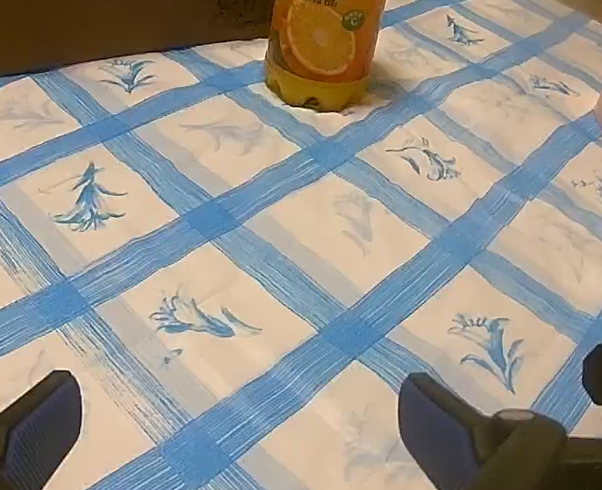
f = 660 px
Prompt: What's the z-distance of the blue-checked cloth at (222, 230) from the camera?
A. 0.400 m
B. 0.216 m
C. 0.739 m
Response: A. 0.400 m

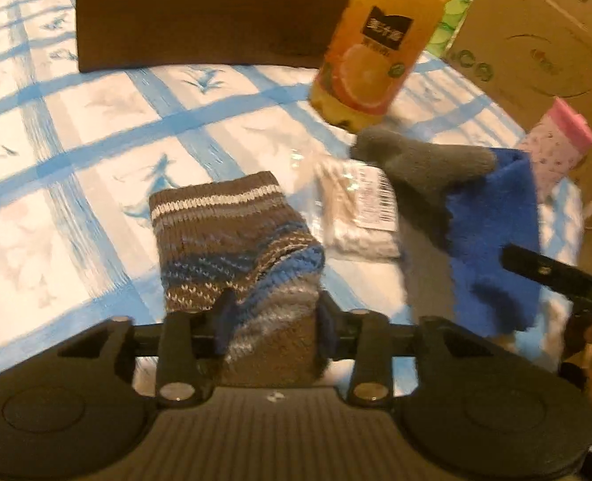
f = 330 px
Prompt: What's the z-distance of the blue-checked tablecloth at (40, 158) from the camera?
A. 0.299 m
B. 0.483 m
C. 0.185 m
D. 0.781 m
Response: C. 0.185 m

